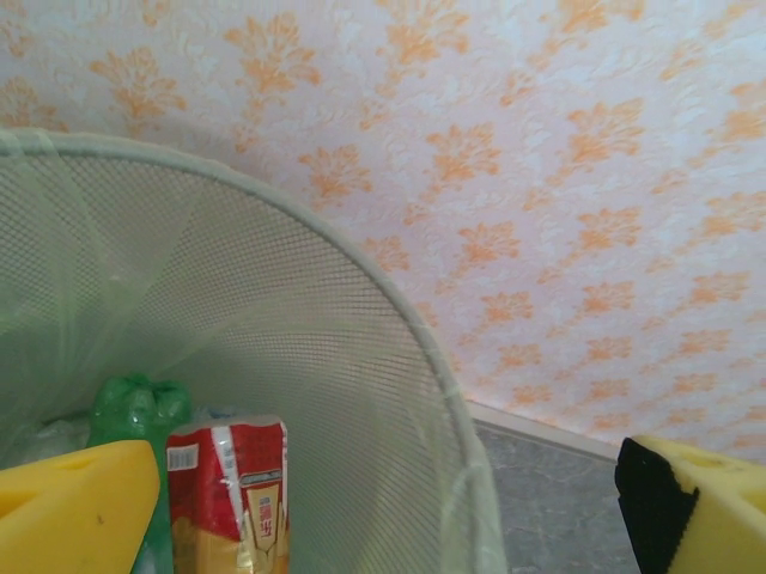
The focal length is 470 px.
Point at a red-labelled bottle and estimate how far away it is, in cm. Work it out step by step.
Location: (233, 474)
Opposite edges: (170, 498), (286, 494)
Span in pixels = √((286 - 170)² + (498 - 494)²) = 116 px
Actual span ≈ 6.3 cm
Depth = focal length · actual span / span in pixels = 470 · 6.3 / 116 = 25.5 cm
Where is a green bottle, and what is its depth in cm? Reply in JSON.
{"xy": [134, 413], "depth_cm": 30.3}
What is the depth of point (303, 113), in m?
0.318
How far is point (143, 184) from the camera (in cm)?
20.9
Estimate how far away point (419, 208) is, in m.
0.378
